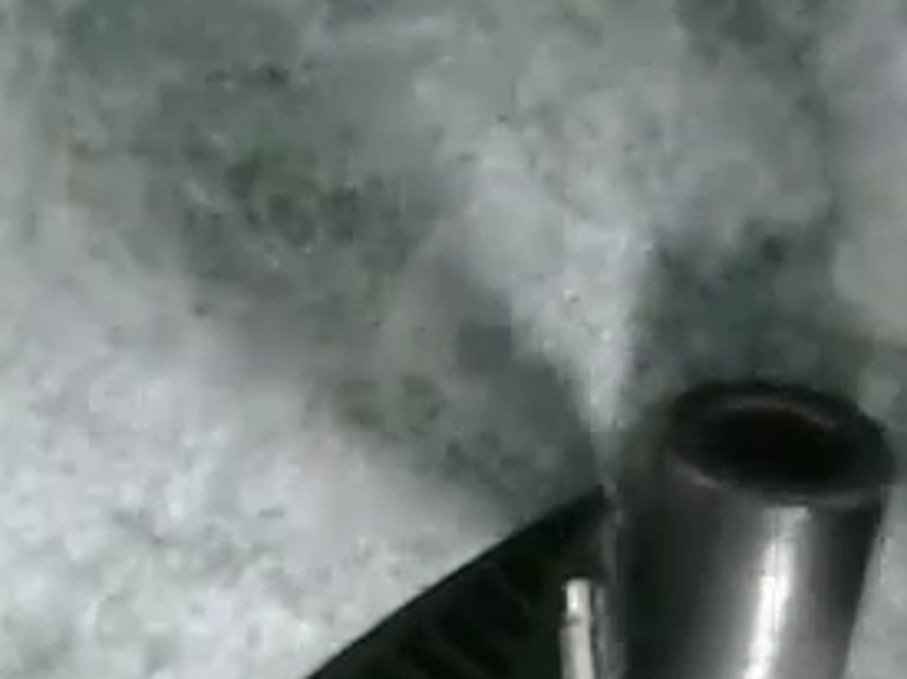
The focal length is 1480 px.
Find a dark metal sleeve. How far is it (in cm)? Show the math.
Position in the image: (733, 624)
Edges: (603, 590), (850, 650)
Size in the image = √((850 - 603)² + (650 - 590)²) = 254 px
Actual size ≈ 2.0 cm
Distance from the camera = focal length × actual size / size in the image = 1480 × 2.0 / 254 = 11.7 cm
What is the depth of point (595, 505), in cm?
11.9
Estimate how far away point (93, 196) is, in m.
0.110
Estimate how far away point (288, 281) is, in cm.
11.3
